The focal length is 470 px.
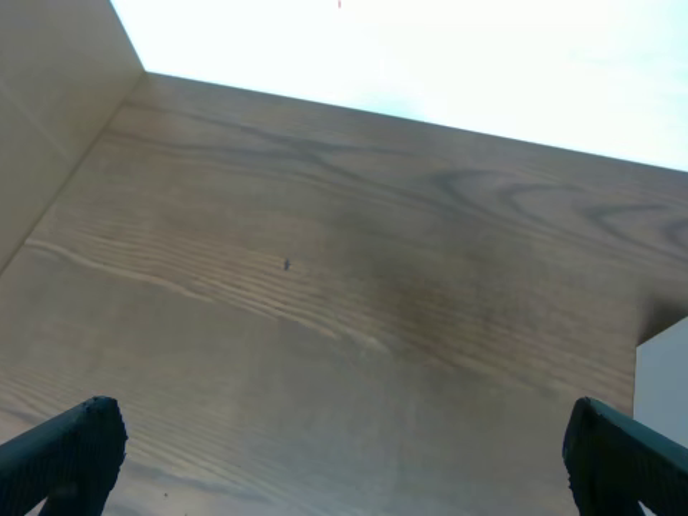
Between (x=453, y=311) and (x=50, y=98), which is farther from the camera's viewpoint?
(x=50, y=98)

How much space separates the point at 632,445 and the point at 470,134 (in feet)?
2.14

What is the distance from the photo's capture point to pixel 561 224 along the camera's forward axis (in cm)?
59.9

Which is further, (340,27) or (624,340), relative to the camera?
(340,27)

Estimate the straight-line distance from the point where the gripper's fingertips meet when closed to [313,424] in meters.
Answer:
0.43

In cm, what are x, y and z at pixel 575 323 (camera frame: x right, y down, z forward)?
(26.5, 7.5, 53.6)

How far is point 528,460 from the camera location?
47.1 cm

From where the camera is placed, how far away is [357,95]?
26.92 inches

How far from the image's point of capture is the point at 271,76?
70.3 cm

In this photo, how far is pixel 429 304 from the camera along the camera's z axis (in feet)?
1.82

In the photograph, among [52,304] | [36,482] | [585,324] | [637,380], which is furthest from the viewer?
[52,304]

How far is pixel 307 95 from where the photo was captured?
2.341 ft

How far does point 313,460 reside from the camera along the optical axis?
1.569 ft

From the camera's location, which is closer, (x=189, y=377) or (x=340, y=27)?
(x=189, y=377)

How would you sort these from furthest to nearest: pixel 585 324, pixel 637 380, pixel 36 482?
pixel 585 324 > pixel 637 380 > pixel 36 482

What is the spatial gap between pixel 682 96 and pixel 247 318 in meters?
0.57

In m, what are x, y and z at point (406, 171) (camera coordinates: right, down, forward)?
(0.086, -0.121, 0.650)

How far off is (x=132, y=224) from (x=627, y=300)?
63.2 cm

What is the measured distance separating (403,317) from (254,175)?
0.959 ft

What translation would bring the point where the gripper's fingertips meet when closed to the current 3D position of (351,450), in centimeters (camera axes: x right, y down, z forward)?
(1.1, 16.6, 38.6)

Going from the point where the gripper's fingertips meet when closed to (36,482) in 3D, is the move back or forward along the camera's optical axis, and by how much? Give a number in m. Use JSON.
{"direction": "back", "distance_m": 0.023}

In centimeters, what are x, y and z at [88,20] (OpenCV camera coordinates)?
(-35.6, -33.0, 63.4)

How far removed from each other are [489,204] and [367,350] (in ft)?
0.84

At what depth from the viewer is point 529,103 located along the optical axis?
609 millimetres

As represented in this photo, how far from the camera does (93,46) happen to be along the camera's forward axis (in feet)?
2.15

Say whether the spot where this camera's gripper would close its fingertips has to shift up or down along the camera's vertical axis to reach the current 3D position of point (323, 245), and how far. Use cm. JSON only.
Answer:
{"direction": "up", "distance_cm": 4.9}

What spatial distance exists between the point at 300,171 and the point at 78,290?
0.33 m
